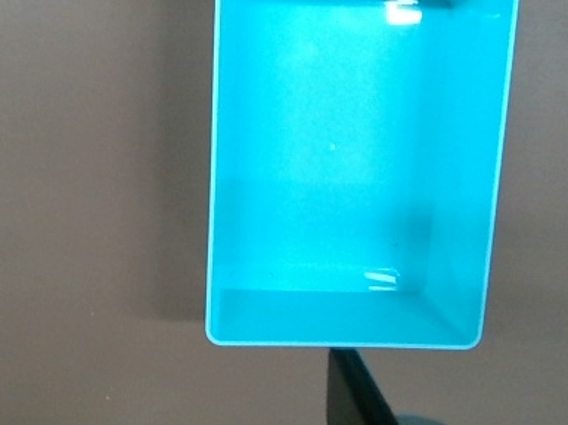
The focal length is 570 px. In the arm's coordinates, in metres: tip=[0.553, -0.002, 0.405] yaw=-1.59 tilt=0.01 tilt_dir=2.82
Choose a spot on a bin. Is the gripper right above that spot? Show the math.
Bin: pixel (357, 160)
Where the gripper would land: (190, 163)
Offset right in the picture ≈ 0.163 m
Offset up in the picture ≈ 0.000 m
Picture right, in the arm's axes = (cos(yaw), sin(yaw)) = (cos(-1.59), sin(-1.59)) = (-0.019, -1.000)
Picture up, in the arm's axes = (-sin(yaw), cos(yaw)) = (1.000, -0.019)
Move = offset right × picture right + offset up × picture up = 0.163 × (-0.019, -1.000) + 0.000 × (1.000, -0.019) = (-0.003, -0.163) m
Goal = tip + move = (0.553, -0.002) + (-0.003, -0.163) = (0.550, -0.165) m
Length of the move = √((-0.003)² + (-0.163)²) = 0.163 m
Lined up (within 0.02 m)? 0.163 ≥ 0.02, so no
